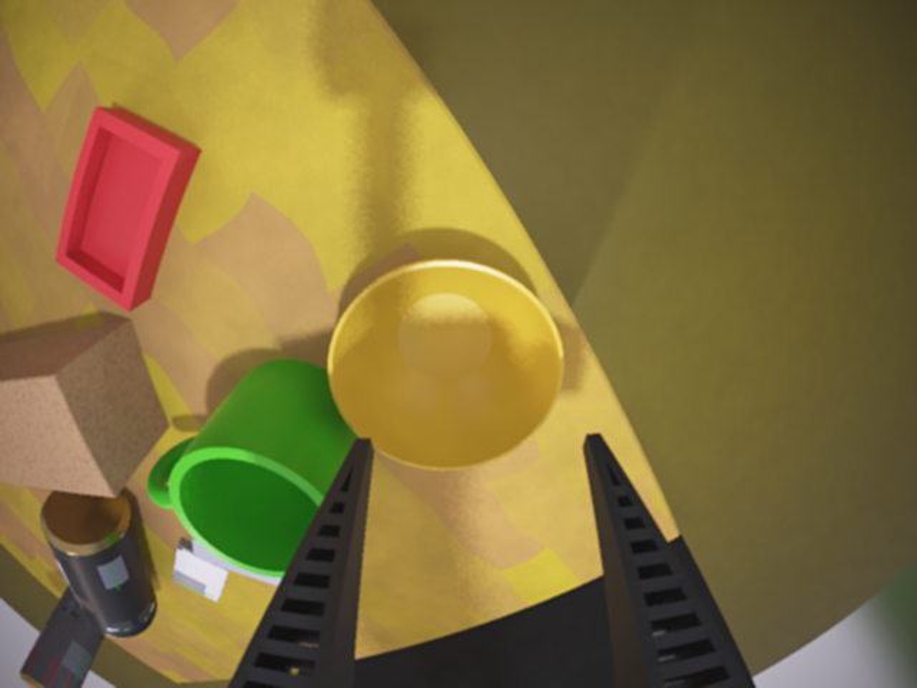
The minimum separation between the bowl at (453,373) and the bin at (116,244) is 3.6 inches.
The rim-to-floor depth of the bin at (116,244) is 0.5 inches.
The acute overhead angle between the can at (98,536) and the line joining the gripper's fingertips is 72°.
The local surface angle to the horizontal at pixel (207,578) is 0°.
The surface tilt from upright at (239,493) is 1°.
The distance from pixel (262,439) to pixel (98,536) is 6.9 inches.
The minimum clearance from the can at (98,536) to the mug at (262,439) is 3.3 inches.
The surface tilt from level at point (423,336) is 0°.
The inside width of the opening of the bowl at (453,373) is 3.2 inches.
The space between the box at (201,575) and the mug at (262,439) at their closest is 4.2 inches.
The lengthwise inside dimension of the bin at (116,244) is 2.5 inches.
